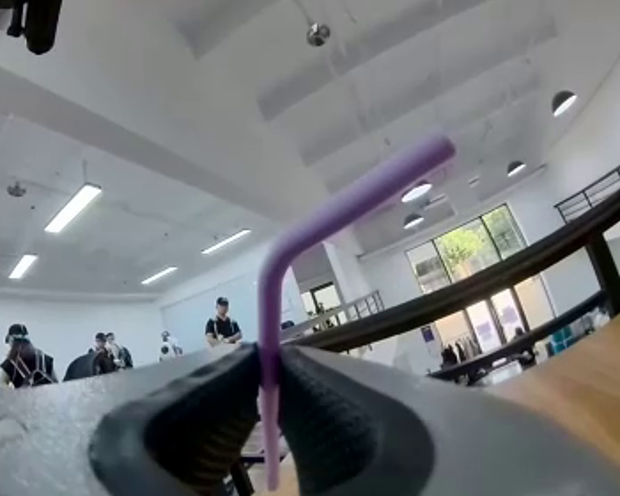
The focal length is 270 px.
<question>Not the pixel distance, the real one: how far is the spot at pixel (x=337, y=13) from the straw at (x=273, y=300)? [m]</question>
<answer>3.51</answer>
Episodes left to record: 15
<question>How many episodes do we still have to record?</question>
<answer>15 episodes</answer>
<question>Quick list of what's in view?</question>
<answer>Purple bent straw, gripper fingers, people, ceiling lights, windows, black railing</answer>
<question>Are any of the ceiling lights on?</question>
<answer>Yes, several are lit</answer>
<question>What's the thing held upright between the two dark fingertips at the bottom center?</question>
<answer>A bent purple straw</answer>
